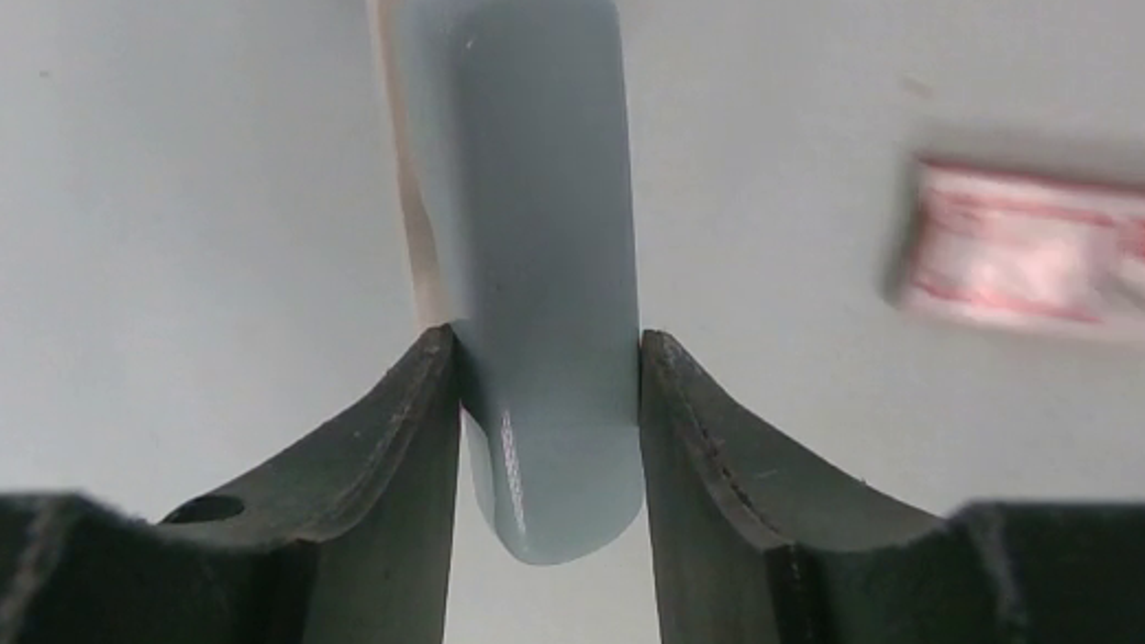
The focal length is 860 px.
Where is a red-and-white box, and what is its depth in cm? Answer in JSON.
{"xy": [1020, 251], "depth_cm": 21.8}
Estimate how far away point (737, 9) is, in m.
0.23
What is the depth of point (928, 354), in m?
0.24
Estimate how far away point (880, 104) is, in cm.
22.5
